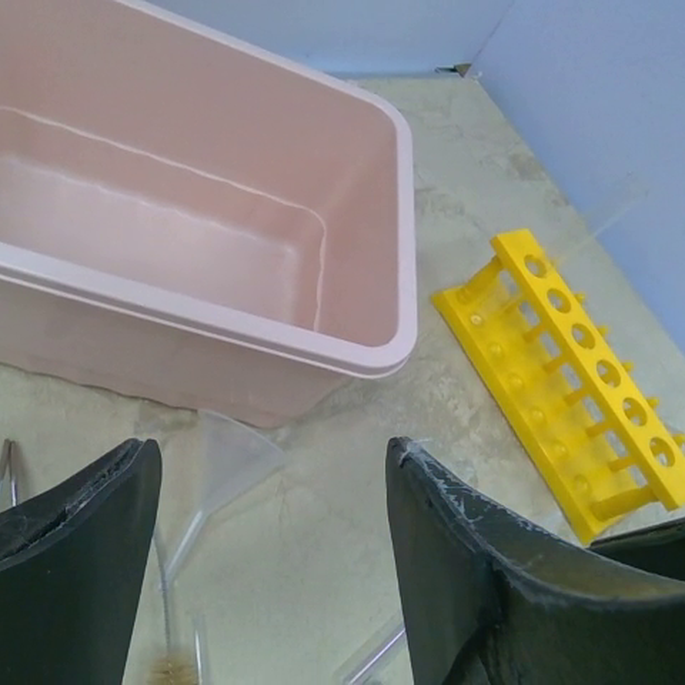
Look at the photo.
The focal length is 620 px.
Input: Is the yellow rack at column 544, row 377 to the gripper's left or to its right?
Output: right
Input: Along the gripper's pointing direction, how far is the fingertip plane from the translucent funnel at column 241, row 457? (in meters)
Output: 0.138 m
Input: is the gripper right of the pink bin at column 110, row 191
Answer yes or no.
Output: yes
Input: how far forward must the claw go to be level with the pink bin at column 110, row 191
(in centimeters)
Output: 31.5 cm
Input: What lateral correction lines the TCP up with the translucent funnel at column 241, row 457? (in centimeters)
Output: left by 3.2 cm
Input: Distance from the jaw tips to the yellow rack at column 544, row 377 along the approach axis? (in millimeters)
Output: 255 mm
